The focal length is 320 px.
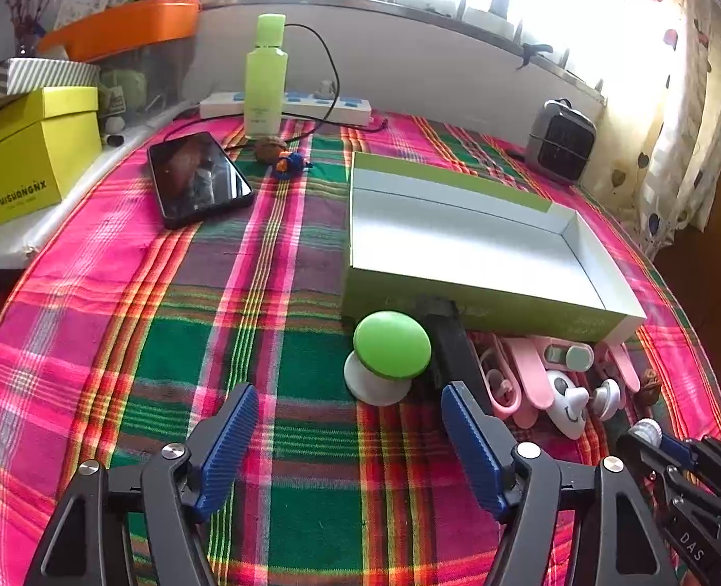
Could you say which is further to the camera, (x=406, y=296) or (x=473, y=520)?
(x=406, y=296)

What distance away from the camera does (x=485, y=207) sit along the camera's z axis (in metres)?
0.279

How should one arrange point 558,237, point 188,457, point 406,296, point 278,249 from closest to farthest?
point 188,457 < point 406,296 < point 278,249 < point 558,237

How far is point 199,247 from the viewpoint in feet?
0.630

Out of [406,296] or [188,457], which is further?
[406,296]

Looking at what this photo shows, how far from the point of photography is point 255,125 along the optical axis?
12.37 inches

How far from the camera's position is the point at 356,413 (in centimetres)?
13.7

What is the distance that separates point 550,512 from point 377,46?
0.678 metres

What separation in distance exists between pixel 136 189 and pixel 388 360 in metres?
0.274

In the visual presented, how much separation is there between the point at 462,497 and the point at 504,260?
18.5 cm

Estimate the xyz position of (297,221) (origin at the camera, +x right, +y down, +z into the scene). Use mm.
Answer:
(-46, -53, 226)

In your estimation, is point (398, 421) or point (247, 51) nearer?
point (398, 421)

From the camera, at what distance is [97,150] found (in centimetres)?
27.9

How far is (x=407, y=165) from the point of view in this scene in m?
0.253

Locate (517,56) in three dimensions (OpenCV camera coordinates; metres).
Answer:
(0.340, -0.509, 0.475)

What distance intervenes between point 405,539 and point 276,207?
0.233 metres

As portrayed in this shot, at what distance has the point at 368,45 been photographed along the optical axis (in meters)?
0.474

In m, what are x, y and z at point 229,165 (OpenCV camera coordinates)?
(-0.117, -0.115, 0.251)

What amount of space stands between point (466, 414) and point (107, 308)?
0.195m

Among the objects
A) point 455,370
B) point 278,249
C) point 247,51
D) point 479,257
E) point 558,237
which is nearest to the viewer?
point 455,370

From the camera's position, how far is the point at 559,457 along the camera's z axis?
132 millimetres

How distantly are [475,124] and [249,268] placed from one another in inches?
25.05

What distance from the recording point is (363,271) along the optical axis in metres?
0.149
